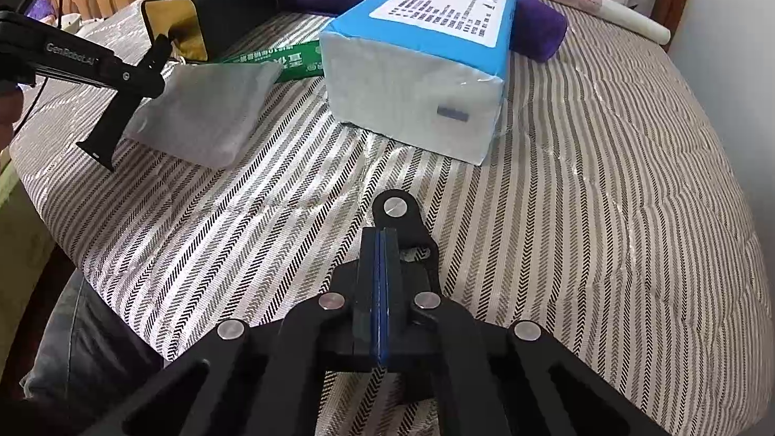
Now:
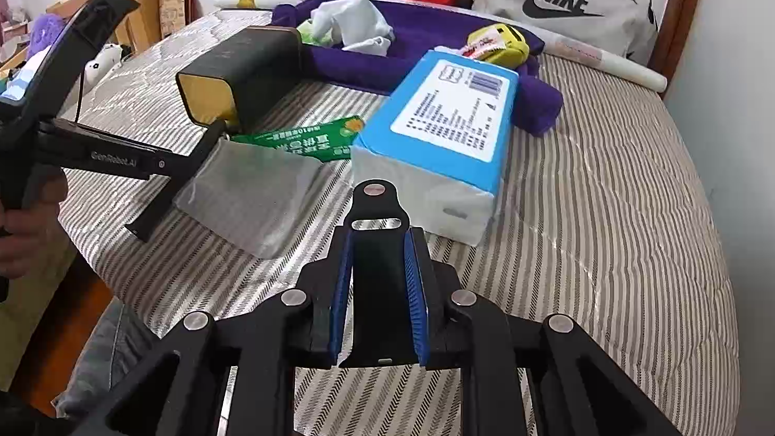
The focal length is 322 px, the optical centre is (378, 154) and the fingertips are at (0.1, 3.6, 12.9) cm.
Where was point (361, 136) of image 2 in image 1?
[333, 23]
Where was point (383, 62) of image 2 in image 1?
out of view
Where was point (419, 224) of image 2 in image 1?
[407, 138]
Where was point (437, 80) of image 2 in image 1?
out of view
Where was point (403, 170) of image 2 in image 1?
[385, 56]
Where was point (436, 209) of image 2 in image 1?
[428, 109]
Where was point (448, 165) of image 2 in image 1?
[442, 47]
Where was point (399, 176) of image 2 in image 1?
[380, 67]
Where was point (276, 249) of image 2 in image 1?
[234, 155]
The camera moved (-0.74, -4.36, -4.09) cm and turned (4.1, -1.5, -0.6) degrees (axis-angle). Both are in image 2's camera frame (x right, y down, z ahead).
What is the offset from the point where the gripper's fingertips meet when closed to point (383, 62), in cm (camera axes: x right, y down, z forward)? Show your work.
Match in image 1: out of view, so can't triangulate
Estimated depth ≈ 31.9 cm
Right of the camera ≈ 0.4 cm
Down from the camera ≈ -9.4 cm
From the fingertips = (right, down, depth) - fingertips = (0.4, -9.4, 31.9) - (0.1, 3.6, 12.9) = (0.3, -13.0, 19.0) cm
If I closed now, would that point be between the fingertips? no
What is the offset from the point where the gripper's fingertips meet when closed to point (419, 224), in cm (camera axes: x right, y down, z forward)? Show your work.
Match in image 1: (407, 138)
Lens distortion: small
With the camera's turn undone = (407, 138) rotated by (-4.1, 1.5, 0.6) degrees = (416, 161)
Parallax in y = 161 - 224 = -63 px
Pixels from centre = 161 - 154 = 7 px
Depth = (focal length · move down - pixels from centre · move ahead) / parallax = (322 · (-4.36) - 7 · (-4.09)) / (-63) = (-1403.92 - (-28.63)) / (-63) = -1375.29 / (-63) = 21.8 cm
Right of the camera = (x - centre x) · depth / focal length = (419 - 378) · 21.8 / 322 = 2.8 cm
Down from the camera = (y - centre y) · depth / focal length = (224 - 154) · 21.8 / 322 = 4.7 cm
From the fingertips = (right, down, depth) - fingertips = (2.8, 4.7, 21.8) - (0.1, 3.6, 12.9) = (2.7, 1.1, 8.9) cm
If I closed now, would that point be between the fingertips? no
